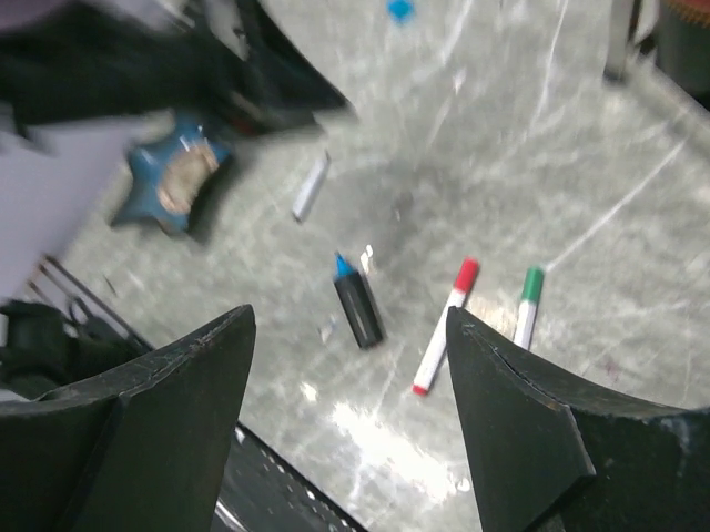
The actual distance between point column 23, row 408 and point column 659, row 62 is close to 40.4 cm.
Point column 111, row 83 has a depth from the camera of 24.3 cm.
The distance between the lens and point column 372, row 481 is 35.9 cm.
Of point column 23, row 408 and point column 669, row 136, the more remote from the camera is point column 669, row 136.
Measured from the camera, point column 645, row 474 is 4.8 cm away.
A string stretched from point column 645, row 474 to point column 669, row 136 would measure 39.0 cm.
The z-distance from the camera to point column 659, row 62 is 31.6 cm.
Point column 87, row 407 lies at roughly 6.5 cm from the camera.
